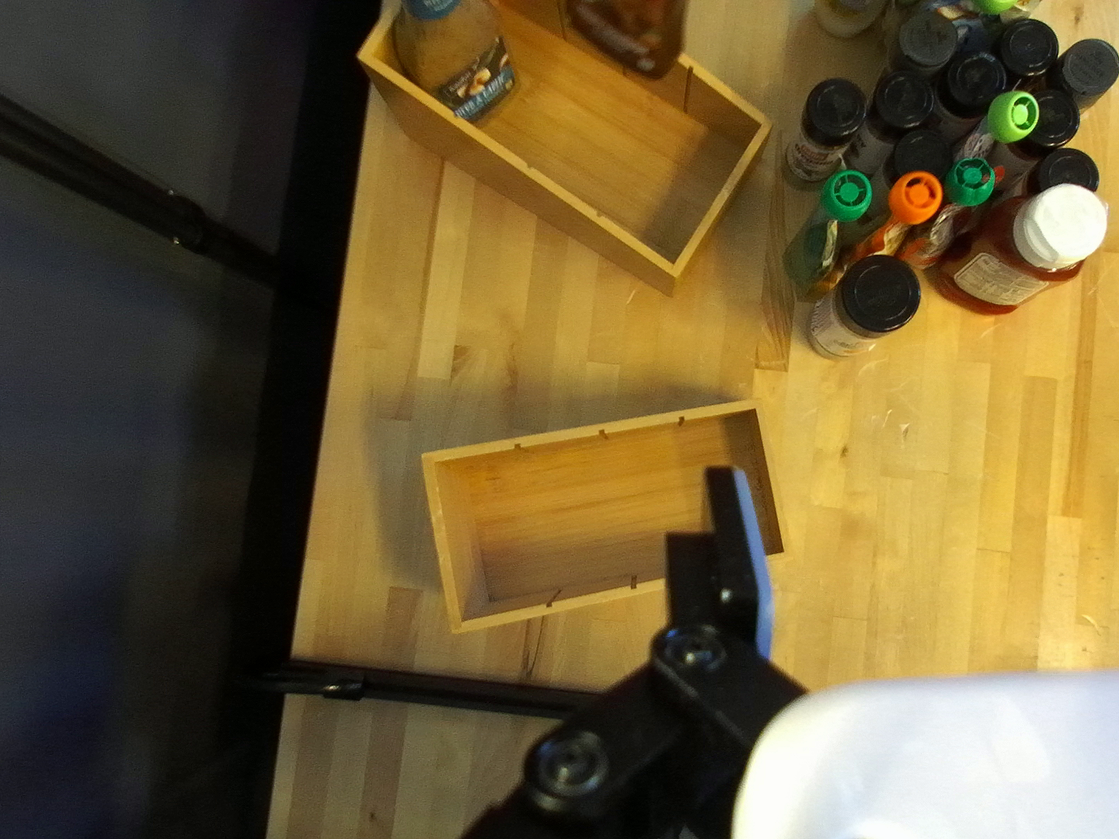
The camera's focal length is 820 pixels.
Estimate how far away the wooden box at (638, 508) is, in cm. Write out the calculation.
Real span ≈ 26.2 cm
Endpoints: (436, 543), (770, 486)
Span in pixels = √((770 − 436)² + (543 − 486)²) = 339 px
Depth = focal length × real span / span in pixels = 820 × 26.2 / 339 = 63.4 cm
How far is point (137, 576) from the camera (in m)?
0.695
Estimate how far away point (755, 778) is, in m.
0.076
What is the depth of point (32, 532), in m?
0.584
